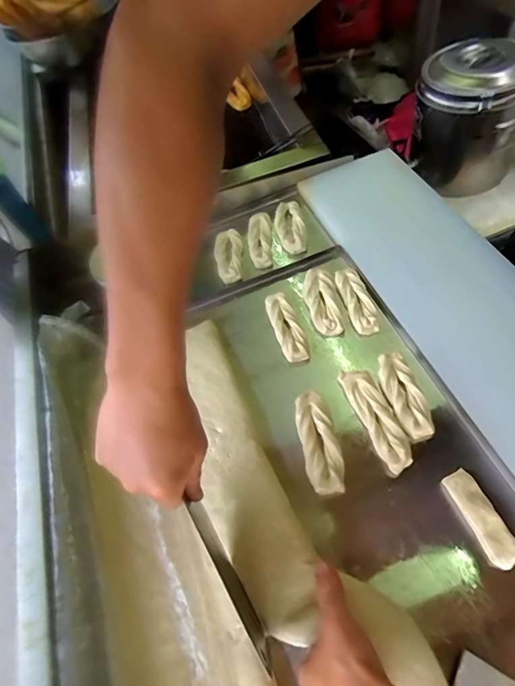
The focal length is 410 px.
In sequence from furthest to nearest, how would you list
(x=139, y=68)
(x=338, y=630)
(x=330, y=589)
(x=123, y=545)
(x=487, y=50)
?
(x=487, y=50)
(x=123, y=545)
(x=330, y=589)
(x=338, y=630)
(x=139, y=68)

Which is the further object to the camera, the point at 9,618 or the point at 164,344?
the point at 9,618

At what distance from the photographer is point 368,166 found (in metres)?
0.73

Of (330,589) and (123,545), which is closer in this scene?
(330,589)

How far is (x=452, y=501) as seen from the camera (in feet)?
1.42

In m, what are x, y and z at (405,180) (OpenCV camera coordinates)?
(0.262, -0.287, 0.719)

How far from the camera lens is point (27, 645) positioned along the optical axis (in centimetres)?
34.5

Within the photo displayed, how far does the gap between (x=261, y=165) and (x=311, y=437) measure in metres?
0.63

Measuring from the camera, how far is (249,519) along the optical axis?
1.421 ft

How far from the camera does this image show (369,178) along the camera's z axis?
0.73 m

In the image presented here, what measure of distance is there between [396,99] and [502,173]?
0.78m

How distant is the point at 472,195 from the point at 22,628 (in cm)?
144.1

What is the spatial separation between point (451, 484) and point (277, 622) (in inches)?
8.89

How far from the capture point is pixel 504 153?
3.813 ft

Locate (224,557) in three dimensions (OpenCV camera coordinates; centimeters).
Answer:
(-3.5, 22.2, 42.0)

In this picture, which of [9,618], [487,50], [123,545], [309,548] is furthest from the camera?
[9,618]

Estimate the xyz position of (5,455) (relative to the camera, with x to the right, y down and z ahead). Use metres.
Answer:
(-1.325, 0.589, 2.131)

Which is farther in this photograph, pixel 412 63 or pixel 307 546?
pixel 412 63

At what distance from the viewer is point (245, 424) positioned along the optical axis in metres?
0.53

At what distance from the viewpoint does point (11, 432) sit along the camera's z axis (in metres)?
2.17

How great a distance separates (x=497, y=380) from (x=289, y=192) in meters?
0.48

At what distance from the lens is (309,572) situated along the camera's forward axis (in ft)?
1.28

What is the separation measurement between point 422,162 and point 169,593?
4.229 feet
